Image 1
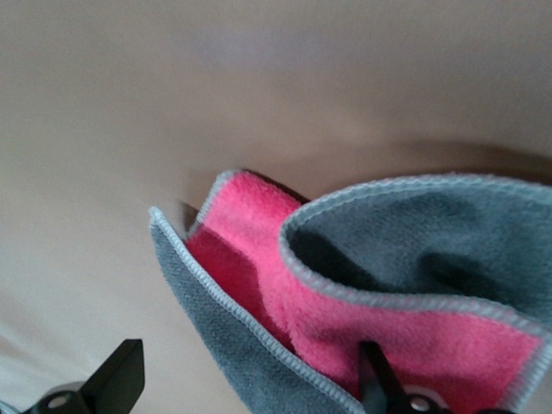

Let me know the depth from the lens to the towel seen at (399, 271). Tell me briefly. It's roughly 14.5 cm from the lens.
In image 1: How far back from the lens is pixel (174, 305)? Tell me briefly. About 25.8 cm from the camera.
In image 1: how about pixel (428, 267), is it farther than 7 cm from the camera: Yes
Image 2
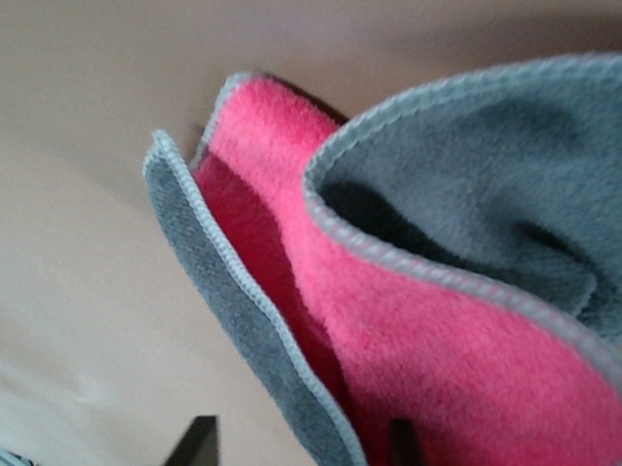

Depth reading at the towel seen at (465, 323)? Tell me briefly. It's roughly 12.1 cm from the lens.
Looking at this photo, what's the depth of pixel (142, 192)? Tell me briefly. About 23.0 cm.
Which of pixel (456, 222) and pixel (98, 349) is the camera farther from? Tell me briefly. Pixel (98, 349) is more distant.
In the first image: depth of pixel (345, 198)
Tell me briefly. The depth is 13.7 cm.
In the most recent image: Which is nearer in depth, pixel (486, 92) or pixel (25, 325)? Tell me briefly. The nearer one is pixel (486, 92).
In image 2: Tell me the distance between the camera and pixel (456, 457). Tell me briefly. The depth is 13.3 cm.
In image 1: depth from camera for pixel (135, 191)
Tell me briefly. About 20.8 cm from the camera.
